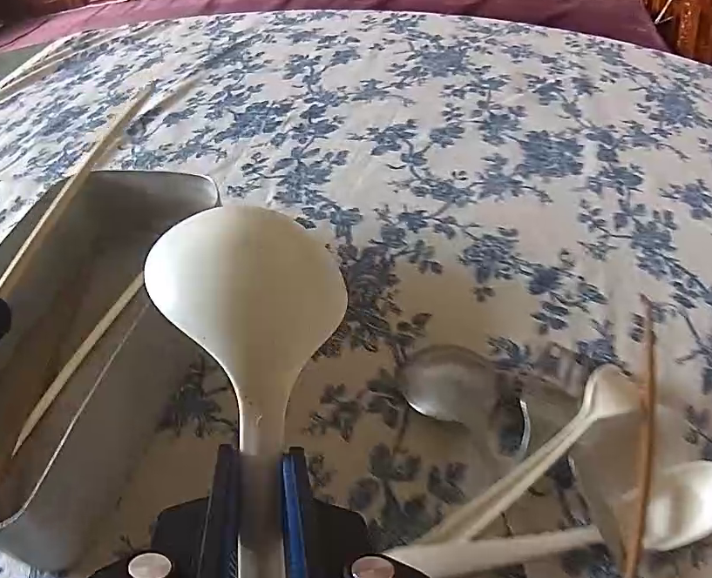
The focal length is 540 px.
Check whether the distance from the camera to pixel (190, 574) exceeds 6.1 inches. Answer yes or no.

no

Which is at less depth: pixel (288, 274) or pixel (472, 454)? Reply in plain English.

Pixel (288, 274), it seems.

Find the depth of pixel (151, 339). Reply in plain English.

That's 8.5 inches.

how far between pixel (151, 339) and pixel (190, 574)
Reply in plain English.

Around 6.2 inches, point to point.

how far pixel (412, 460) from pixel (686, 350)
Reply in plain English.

Roughly 6.3 inches in a straight line.

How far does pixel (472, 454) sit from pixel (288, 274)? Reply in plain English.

Straight line: 4.8 inches.

